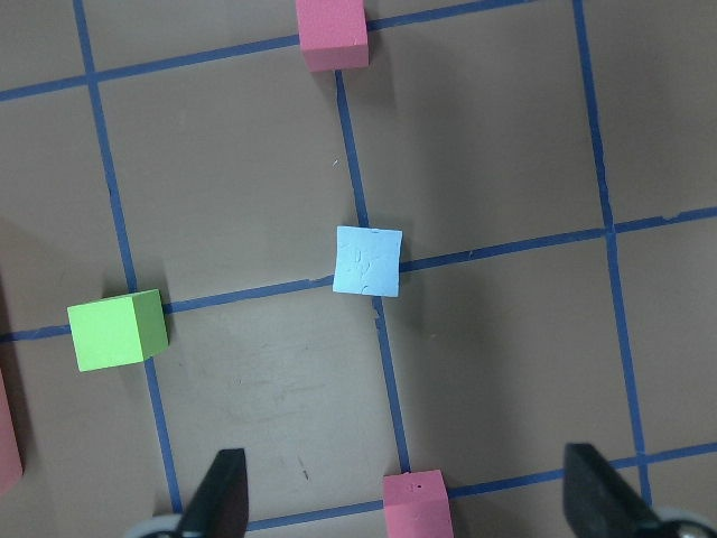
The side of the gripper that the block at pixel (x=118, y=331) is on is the left.
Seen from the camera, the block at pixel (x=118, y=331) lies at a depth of 0.47 m.
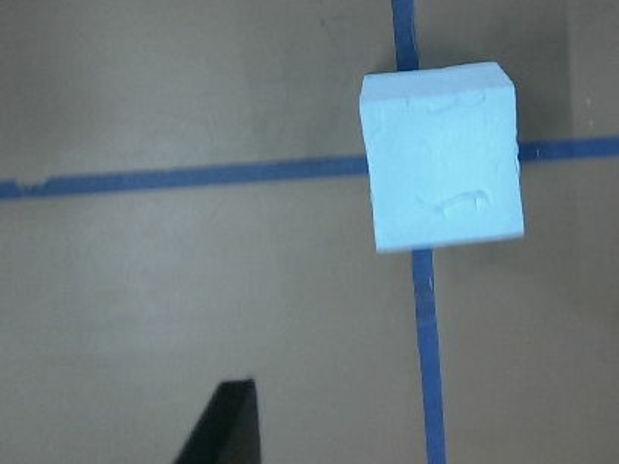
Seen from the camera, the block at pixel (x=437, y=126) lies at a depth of 0.27 m.
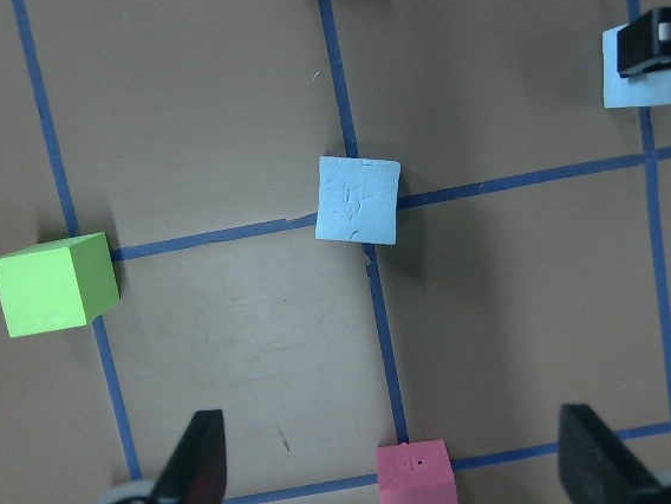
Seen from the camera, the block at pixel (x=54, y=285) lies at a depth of 0.41 m.
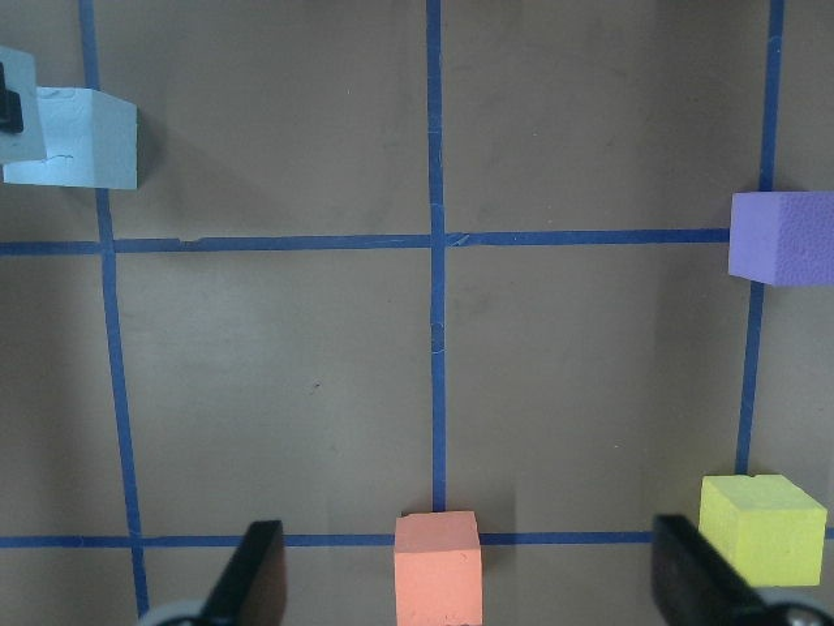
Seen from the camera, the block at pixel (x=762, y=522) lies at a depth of 0.42 m.
